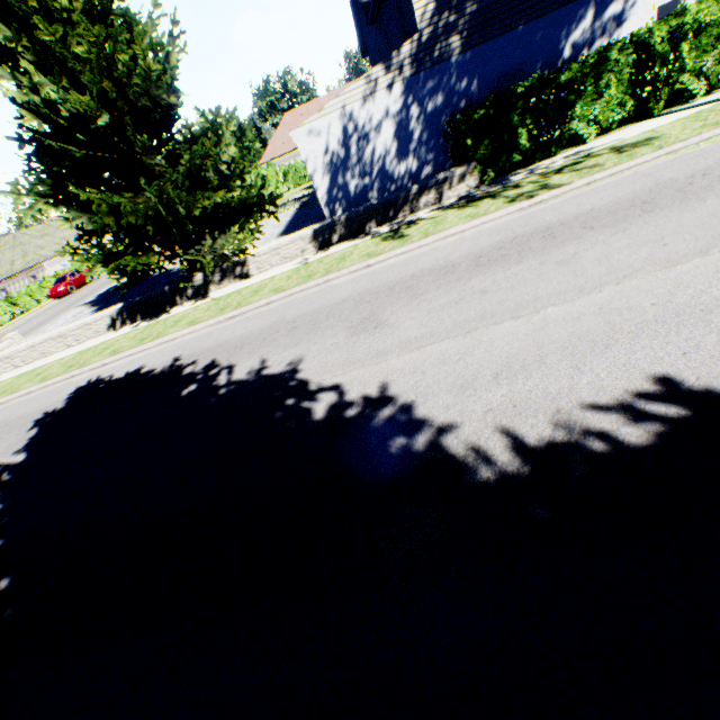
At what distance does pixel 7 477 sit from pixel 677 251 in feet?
37.7

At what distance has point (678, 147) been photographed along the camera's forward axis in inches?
304

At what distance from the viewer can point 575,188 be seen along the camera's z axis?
8094 mm

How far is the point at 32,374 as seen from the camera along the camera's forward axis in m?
12.2

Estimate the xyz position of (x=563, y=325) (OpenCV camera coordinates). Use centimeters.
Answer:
(250, -42, 443)

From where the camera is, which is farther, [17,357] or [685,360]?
[17,357]

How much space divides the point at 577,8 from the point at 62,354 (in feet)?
68.0

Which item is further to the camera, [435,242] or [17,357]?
[17,357]

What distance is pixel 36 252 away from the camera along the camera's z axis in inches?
1841

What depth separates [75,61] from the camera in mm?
8641

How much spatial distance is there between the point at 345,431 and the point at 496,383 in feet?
5.98

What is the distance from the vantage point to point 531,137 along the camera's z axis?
10.3 metres

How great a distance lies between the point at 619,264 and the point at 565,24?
11.8 metres

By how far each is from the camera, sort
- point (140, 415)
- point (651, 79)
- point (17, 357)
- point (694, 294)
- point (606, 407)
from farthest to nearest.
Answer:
point (17, 357)
point (651, 79)
point (140, 415)
point (694, 294)
point (606, 407)

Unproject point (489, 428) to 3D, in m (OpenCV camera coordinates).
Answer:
(1.29, 0.68, 3.57)

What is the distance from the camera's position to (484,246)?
7316 millimetres

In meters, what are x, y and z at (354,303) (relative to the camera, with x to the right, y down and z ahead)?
(-0.10, -1.16, 7.38)

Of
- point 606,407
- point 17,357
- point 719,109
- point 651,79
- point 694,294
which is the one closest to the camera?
point 606,407

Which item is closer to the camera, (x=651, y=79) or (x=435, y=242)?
(x=435, y=242)

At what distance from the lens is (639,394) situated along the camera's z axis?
3270mm

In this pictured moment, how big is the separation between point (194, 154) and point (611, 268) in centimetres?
1042

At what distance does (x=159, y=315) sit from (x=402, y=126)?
35.7ft

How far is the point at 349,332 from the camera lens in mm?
6383
